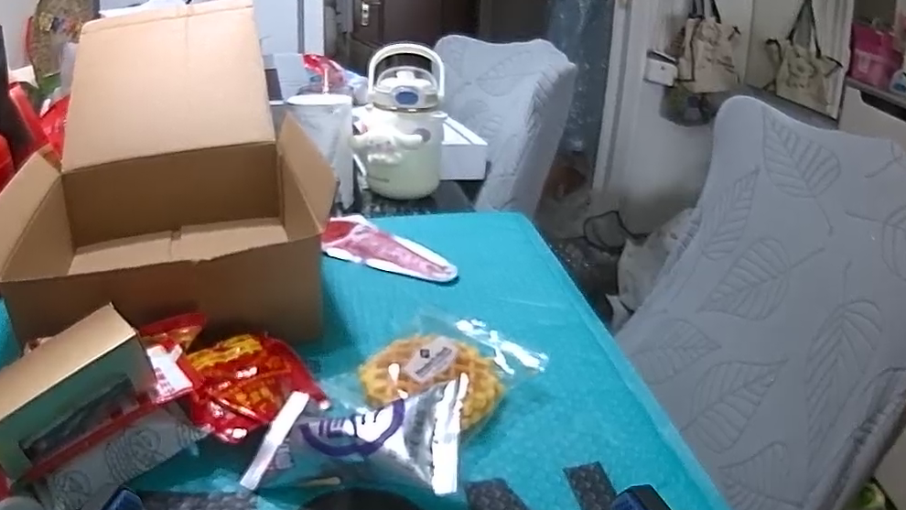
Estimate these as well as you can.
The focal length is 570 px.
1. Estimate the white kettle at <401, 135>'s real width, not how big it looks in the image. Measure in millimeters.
98 mm
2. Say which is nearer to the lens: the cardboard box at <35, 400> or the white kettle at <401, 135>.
the cardboard box
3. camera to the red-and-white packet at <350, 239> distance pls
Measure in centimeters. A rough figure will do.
54 cm
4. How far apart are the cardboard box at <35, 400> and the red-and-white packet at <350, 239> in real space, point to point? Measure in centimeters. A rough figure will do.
36 cm
